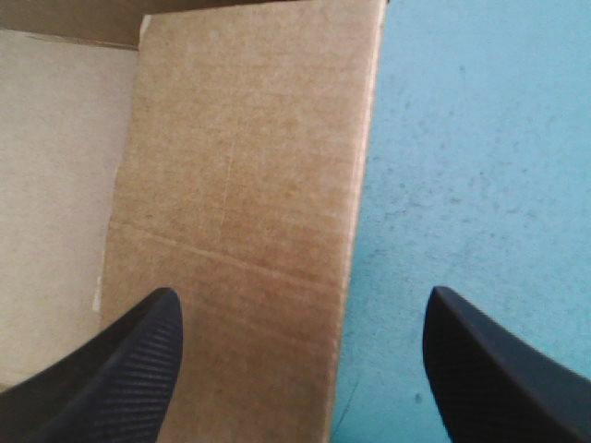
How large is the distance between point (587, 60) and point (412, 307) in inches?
6.32

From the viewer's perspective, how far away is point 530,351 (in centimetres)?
8.7

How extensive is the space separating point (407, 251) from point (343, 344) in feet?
0.190

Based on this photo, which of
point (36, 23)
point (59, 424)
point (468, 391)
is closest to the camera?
point (59, 424)

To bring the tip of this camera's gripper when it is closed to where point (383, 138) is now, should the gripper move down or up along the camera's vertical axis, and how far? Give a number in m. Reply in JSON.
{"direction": "up", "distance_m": 0.064}

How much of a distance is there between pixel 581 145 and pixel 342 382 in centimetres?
17.5

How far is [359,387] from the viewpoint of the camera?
0.766 feet

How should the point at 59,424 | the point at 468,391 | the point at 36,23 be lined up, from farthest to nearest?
1. the point at 36,23
2. the point at 468,391
3. the point at 59,424

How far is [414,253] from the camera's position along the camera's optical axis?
0.237 m

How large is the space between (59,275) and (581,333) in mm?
268

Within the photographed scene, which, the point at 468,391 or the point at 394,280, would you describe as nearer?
the point at 468,391

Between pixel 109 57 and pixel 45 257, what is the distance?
108mm

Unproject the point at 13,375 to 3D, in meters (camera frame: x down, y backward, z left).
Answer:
(0.088, -0.232, 0.142)

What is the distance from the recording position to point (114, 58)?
0.241m

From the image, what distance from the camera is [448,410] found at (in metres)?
0.106

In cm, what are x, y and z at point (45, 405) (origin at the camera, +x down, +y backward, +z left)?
(3.1, -6.9, 3.7)

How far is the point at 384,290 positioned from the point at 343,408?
0.207 feet

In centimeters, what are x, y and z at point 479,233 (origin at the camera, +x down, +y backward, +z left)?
(1.8, -23.8, -9.6)

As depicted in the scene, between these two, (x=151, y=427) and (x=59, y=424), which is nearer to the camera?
(x=59, y=424)

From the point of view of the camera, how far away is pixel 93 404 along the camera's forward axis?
7.4cm

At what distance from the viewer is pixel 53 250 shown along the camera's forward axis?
0.235 metres

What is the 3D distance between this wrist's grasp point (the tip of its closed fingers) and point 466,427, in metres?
0.046

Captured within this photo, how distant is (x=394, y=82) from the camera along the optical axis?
242 mm

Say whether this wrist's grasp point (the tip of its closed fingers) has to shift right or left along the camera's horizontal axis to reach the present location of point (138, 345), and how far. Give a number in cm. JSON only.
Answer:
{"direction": "left", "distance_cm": 3.3}

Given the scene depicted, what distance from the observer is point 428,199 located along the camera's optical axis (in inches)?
9.40

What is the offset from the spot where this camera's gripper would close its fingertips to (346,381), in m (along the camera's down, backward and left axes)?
(0.060, -0.111, -0.025)

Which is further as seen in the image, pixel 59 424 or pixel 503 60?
pixel 503 60
